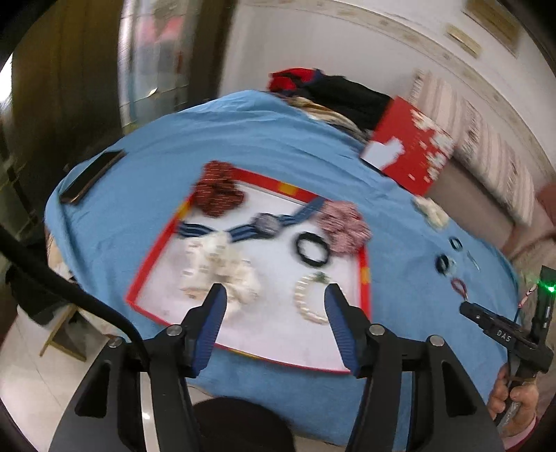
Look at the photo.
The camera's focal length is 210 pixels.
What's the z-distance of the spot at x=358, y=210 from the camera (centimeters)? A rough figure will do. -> 41 centimeters or so.
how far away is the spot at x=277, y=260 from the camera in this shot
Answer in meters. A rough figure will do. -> 0.28 meters from the camera.
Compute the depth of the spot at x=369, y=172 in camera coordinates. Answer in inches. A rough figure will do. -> About 21 inches.
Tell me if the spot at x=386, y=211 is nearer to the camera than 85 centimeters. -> yes
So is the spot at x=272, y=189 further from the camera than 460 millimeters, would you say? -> no
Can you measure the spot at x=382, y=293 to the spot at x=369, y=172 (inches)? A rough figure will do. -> It's about 14 inches.
